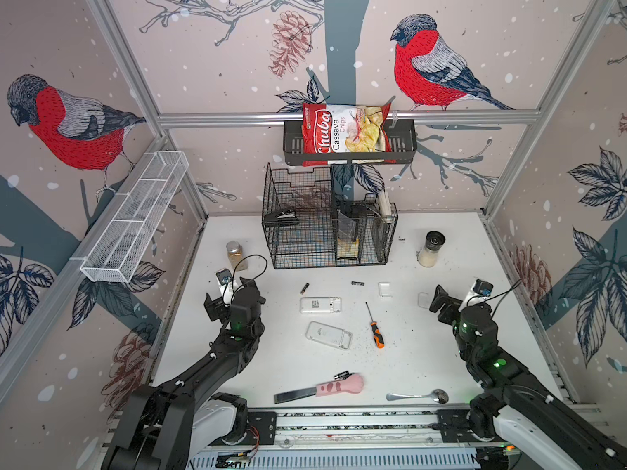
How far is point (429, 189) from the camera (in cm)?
120.7
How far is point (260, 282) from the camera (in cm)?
102.8
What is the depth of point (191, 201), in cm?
119.5
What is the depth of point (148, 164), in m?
0.87
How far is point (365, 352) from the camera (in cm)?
87.6
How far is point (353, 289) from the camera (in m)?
1.01
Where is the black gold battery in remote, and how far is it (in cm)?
(343, 375), 82.2 cm
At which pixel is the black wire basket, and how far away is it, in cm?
(302, 224), 88.7 cm
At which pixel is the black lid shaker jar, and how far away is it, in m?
(434, 240), 0.992 m
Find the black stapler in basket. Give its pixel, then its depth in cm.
(282, 218), 91.1 cm
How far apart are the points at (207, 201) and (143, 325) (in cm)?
52.9
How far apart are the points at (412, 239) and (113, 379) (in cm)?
101.6
